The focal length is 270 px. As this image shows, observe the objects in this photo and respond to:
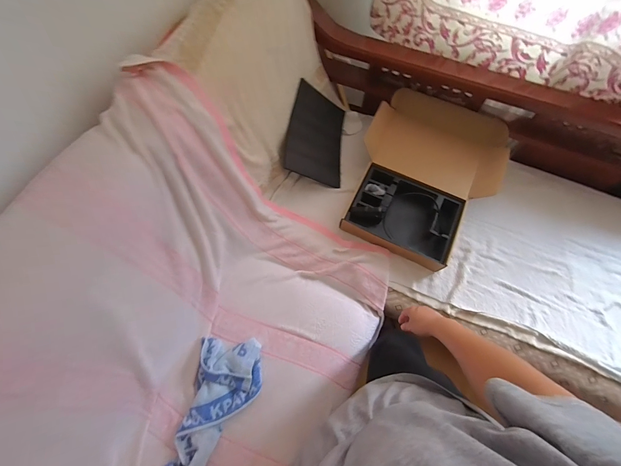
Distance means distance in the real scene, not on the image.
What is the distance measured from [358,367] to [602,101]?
109.4 centimetres

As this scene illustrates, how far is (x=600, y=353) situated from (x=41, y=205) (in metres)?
1.48

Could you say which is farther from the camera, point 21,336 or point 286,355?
point 286,355

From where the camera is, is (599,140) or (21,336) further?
(599,140)

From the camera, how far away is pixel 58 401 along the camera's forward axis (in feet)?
1.95

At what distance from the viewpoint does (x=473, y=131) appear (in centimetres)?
95.7

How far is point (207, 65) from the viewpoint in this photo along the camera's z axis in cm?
63.0

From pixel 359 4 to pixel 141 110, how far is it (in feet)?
3.15

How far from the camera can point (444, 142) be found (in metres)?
1.01

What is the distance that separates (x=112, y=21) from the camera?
0.83 metres

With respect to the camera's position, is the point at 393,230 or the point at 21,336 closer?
the point at 21,336

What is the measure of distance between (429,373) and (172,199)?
0.72 m

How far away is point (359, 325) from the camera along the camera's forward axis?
34.52 inches

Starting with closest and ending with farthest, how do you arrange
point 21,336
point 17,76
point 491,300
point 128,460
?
point 21,336 < point 17,76 < point 128,460 < point 491,300

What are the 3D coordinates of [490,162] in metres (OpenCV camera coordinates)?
(0.635, -0.247, 0.949)

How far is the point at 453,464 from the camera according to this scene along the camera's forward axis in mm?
193

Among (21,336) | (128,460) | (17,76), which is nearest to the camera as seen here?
(21,336)

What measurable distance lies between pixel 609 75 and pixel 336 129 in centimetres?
82.6

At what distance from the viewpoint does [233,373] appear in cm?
79.4

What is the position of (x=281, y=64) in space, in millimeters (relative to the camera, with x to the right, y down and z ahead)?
(-93, -532, 850)

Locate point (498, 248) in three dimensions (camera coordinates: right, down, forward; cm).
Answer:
(65.2, 5.2, 93.3)

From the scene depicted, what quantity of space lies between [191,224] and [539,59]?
114.3cm

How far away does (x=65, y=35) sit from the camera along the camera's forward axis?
70.9cm
